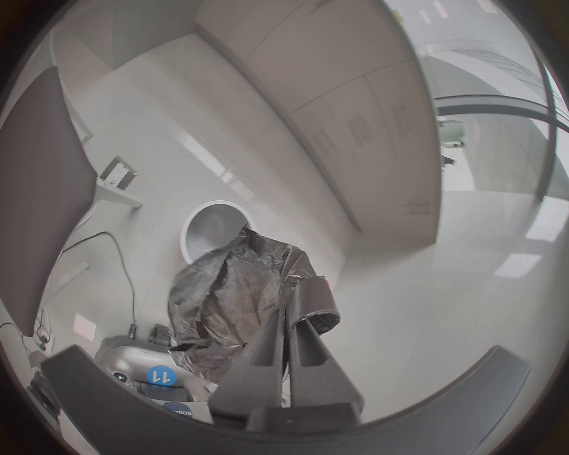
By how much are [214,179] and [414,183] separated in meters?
1.053

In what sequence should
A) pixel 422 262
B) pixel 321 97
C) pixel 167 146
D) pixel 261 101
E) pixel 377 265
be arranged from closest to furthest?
pixel 167 146 → pixel 321 97 → pixel 261 101 → pixel 422 262 → pixel 377 265

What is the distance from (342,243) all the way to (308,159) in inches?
31.80

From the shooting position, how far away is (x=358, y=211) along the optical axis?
1190mm

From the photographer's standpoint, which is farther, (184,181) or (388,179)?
(388,179)

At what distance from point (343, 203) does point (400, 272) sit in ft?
2.434

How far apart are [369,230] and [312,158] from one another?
84.5 centimetres

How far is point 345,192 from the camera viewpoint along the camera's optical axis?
107.5 centimetres

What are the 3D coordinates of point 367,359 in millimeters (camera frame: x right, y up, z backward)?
(584, -933, -788)

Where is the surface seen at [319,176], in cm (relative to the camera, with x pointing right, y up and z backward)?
(26.6, 38.0, -110.3)

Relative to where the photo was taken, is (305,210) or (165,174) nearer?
(165,174)

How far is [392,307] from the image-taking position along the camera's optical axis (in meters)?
0.907

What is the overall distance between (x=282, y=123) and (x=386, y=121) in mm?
598

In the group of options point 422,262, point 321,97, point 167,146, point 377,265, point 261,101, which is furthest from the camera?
point 377,265

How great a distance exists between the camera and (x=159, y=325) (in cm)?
45.9

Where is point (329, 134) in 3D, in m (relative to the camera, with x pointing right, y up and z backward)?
(0.245, 0.508, -0.739)

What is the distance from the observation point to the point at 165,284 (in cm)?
51.0

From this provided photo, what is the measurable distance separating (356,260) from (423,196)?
2.644ft

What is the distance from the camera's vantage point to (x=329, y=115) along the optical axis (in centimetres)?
64.5

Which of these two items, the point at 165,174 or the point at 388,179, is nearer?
the point at 165,174

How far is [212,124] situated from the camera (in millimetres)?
592

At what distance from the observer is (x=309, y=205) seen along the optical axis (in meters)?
1.040

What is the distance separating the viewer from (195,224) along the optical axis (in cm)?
58.5
